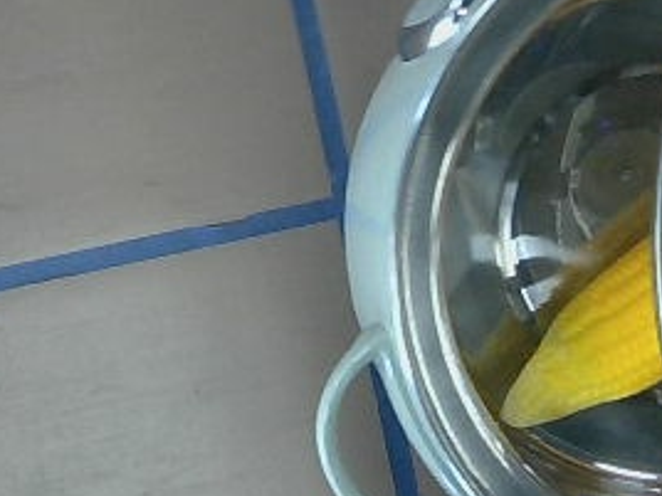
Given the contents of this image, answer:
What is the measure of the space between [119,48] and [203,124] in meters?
0.047

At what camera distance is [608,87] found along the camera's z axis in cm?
44.7

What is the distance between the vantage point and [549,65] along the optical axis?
43.2 cm

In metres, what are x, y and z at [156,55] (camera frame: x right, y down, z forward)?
(-0.073, -0.081, 0.471)

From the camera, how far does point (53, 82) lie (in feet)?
1.539

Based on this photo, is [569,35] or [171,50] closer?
[569,35]

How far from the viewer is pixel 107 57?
0.470m

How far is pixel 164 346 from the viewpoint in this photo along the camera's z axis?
0.484m

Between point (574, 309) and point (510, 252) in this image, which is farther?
point (510, 252)

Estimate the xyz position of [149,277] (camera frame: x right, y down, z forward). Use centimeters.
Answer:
(-7.7, 1.2, 48.1)

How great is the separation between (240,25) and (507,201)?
0.433 ft

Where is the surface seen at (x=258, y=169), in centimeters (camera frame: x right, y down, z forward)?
(-3.1, -3.3, 47.9)

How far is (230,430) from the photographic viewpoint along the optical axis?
0.490 metres

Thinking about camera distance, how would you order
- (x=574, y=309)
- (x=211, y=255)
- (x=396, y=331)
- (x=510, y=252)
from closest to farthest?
1. (x=396, y=331)
2. (x=574, y=309)
3. (x=510, y=252)
4. (x=211, y=255)

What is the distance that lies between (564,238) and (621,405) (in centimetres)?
6.7

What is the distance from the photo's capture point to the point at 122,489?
489mm

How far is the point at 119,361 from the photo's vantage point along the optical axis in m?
0.484

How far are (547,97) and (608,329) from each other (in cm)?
9.3

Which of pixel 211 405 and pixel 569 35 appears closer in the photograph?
pixel 569 35

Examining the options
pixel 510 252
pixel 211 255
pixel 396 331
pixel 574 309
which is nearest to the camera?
pixel 396 331

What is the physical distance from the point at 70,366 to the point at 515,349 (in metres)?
0.185

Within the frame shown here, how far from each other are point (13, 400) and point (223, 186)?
12.7 cm

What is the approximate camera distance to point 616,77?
1.461ft
